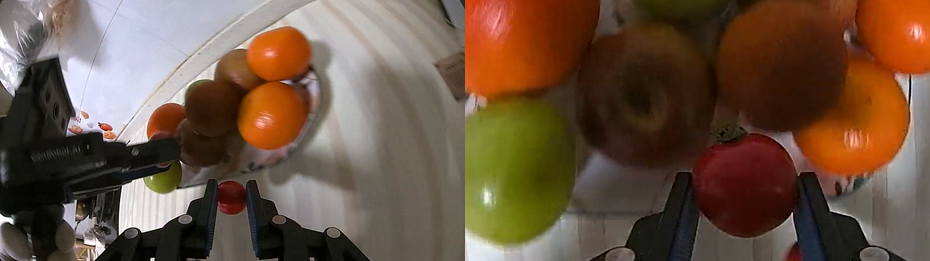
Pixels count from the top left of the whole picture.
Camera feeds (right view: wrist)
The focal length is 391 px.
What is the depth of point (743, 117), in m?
0.149
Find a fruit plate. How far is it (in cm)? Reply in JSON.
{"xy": [588, 196], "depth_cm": 16.6}
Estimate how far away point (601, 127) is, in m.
0.144
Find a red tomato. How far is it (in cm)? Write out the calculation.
Position in the image: (744, 185)
Endpoints: (697, 203), (796, 172)
Apparent size = √((796 − 697)² + (203 − 172)²) = 104 px
Real size ≈ 3.0 cm
Distance from the camera = focal length × real size / apparent size = 391 × 3.0 / 104 = 11.3 cm
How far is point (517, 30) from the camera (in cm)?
12.1
